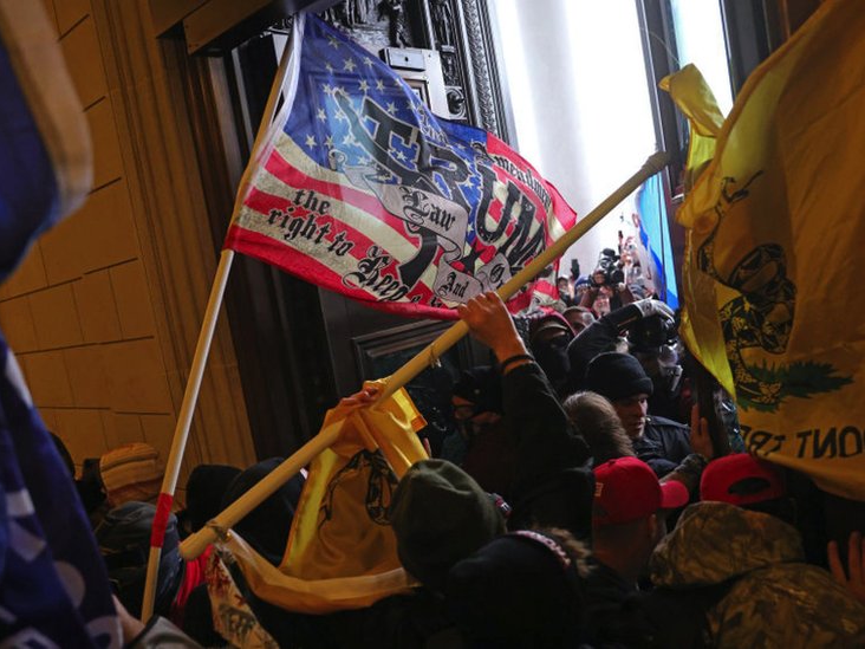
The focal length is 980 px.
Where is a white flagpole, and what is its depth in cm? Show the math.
Pixel: (210, 317)
Edge pixels: (140, 615), (300, 14)
Size in pixels = sqrt((300 - 140)^2 + (615 - 14)^2) = 622 px
Physical size: about 184.1 cm
Depth = focal length * physical size / size in pixels = 980 * 184.1 / 622 = 290.1 cm
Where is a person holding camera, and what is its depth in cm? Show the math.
Pixel: (635, 384)
Edge pixels: (602, 318), (682, 469)
Size in pixels = sqrt((682 - 602)^2 + (469 - 318)^2) = 171 px
Physical size: about 64.4 cm
Depth = focal length * physical size / size in pixels = 980 * 64.4 / 171 = 369.1 cm
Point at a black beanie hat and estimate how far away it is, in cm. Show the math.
Pixel: (441, 519)
Edge pixels: (424, 585), (453, 463)
Size in pixels = sqrt((453 - 424)^2 + (585 - 463)^2) = 125 px
Physical size: about 27.3 cm
Depth = focal length * physical size / size in pixels = 980 * 27.3 / 125 = 214.0 cm
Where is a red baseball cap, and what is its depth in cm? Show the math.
Pixel: (631, 492)
Edge pixels: (596, 493), (687, 491)
Size in pixels = sqrt((687 - 596)^2 + (493 - 491)^2) = 91 px
Physical size: about 24.2 cm
Depth = focal length * physical size / size in pixels = 980 * 24.2 / 91 = 260.6 cm
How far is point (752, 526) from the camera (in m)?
2.196
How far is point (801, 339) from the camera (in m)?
2.150
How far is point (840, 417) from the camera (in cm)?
211.7
